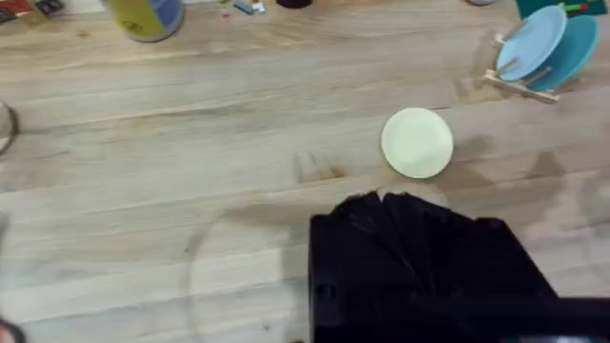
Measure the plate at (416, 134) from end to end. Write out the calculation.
Actual span ≈ 11.3 cm
Edge pixels: (381, 142), (452, 142)
Apparent span = 452 - 381 = 71 px
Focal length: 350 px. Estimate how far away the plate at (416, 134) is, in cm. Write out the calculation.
Distance from the camera = focal length × actual span / apparent span = 350 × 11.3 / 71 = 55.7 cm
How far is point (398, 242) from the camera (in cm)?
15.3
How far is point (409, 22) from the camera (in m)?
0.59
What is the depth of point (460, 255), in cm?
14.4
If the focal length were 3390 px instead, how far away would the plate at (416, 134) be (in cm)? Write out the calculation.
Distance from the camera = focal length × actual span / apparent span = 3390 × 11.3 / 71 = 539.5 cm
